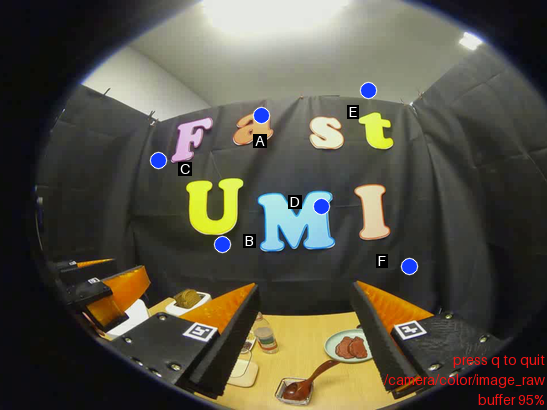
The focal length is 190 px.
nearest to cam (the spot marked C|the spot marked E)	spot marked C
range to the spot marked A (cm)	103.8
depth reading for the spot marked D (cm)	88.3
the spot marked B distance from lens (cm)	92.0
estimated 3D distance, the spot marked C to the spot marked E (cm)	265.4
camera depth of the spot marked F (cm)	70.5
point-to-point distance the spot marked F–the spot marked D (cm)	59.3
